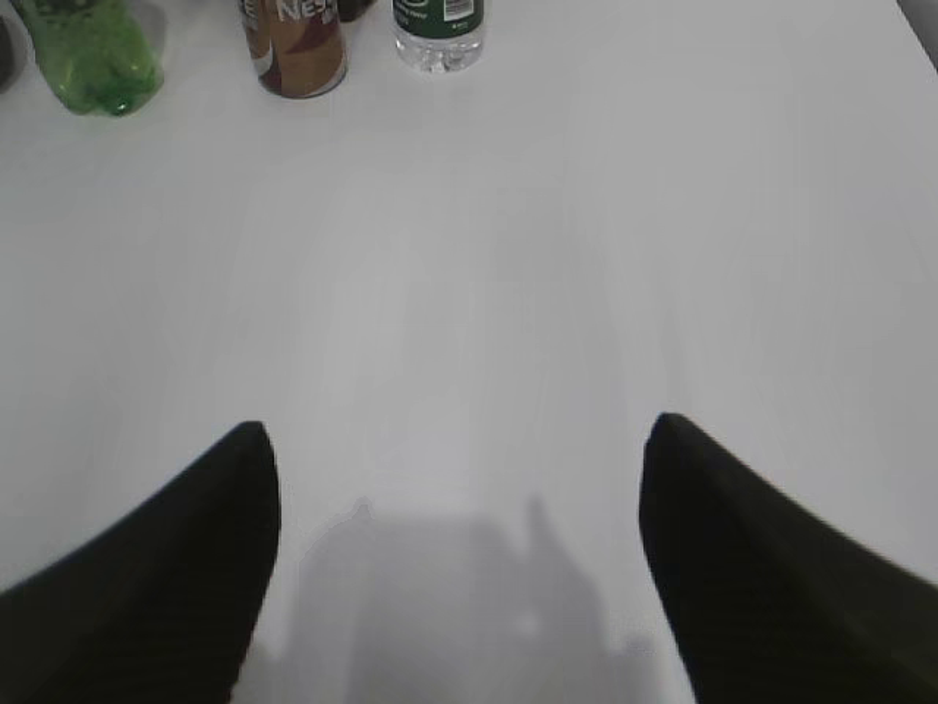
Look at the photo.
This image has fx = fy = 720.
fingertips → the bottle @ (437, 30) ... 32 centimetres.
